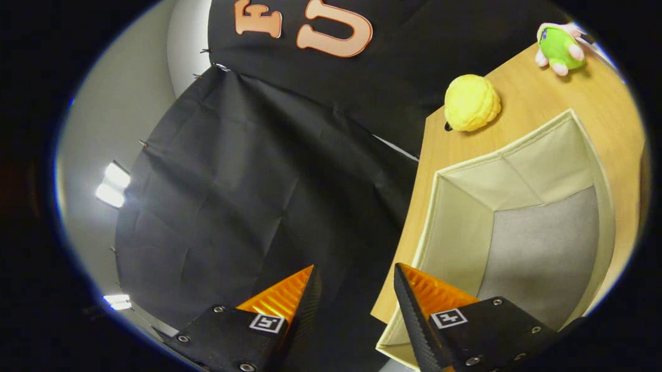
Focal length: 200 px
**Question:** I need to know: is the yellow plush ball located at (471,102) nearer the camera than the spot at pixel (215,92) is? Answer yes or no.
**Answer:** yes

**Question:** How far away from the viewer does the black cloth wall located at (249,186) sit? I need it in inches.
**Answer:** 34.0 in

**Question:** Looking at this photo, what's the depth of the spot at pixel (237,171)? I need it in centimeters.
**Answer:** 87.0 cm

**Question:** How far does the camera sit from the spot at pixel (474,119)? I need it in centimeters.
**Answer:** 34.5 cm

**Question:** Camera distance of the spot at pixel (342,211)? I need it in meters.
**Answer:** 0.881 m

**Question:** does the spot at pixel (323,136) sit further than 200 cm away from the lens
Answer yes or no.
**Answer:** no

